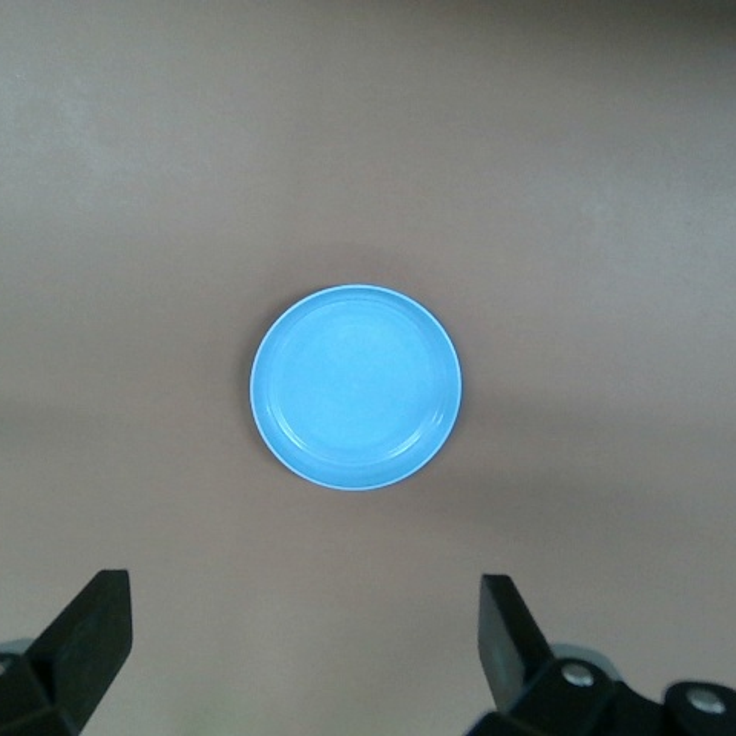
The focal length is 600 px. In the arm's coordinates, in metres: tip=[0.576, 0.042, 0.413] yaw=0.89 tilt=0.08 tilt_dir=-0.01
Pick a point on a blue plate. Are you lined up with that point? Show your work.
Blue plate: pixel (354, 374)
Spot straight below the gripper: (313, 358)
Error right in the image ≈ 0.039 m
Error up in the image ≈ -0.016 m
Image right, in the arm's axes = (cos(yaw), sin(yaw)) = (cos(0.89), sin(0.89)) = (0.629, 0.777)
Image up, in the arm's axes = (-sin(yaw), cos(yaw)) = (-0.777, 0.629)
Move = error right · image right + error up · image up = 0.039 · (0.629, 0.777) + (-0.016) · (-0.777, 0.629) = (0.037, 0.020) m
New position = tip + move = (0.576, 0.042) + (0.037, 0.020) = (0.613, 0.062) m
Length of the move = √(0.037² + 0.020²) = 0.042 m
Lined up (within 0.02 m)? 0.042 ≥ 0.02, so no
